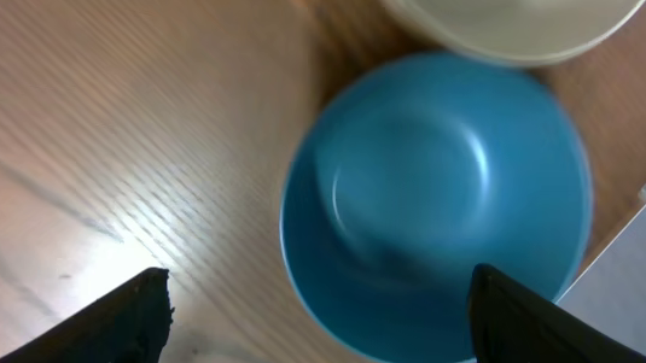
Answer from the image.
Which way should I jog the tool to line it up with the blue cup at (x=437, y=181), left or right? Right
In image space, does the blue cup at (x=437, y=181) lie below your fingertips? No
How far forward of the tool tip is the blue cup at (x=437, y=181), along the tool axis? About 155 millimeters
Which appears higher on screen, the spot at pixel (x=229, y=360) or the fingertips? The fingertips
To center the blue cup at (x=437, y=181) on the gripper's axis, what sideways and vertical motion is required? Right: 85 millimeters, then down: 64 millimeters
